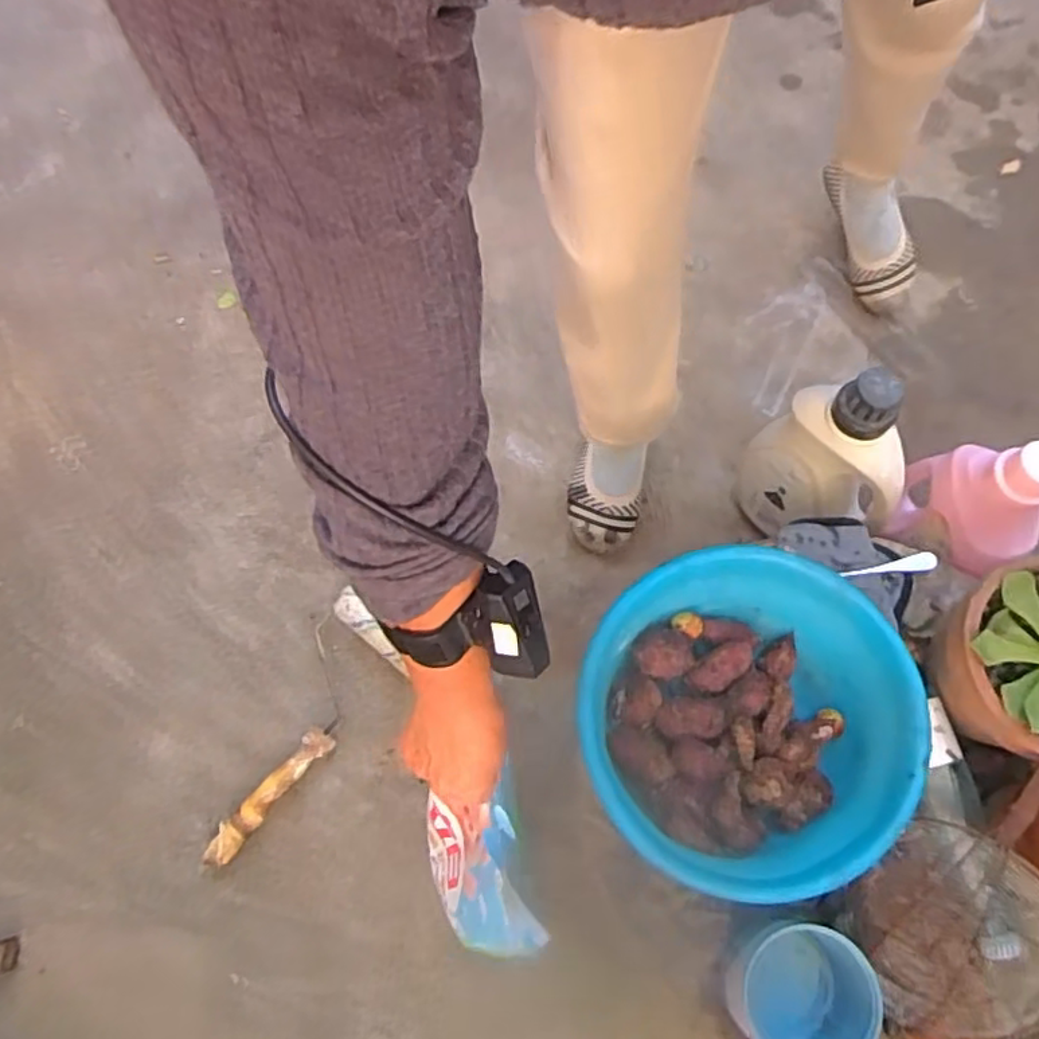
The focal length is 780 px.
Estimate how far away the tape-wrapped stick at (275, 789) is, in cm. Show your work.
Opposite edges: (327, 730), (205, 864)
Real span ≈ 22.0 cm
Span in pixels = √((327 - 205)² + (864 - 730)²) = 181 px
Depth = focal length × real span / span in pixels = 780 × 22.0 / 181 = 94.8 cm
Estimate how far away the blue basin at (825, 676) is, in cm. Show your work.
Opposite edges: (753, 544), (753, 904)
Real span ≈ 32.6 cm
Span in pixels = 904 - 544 = 360 px
Depth = focal length × real span / span in pixels = 780 × 32.6 / 360 = 70.6 cm
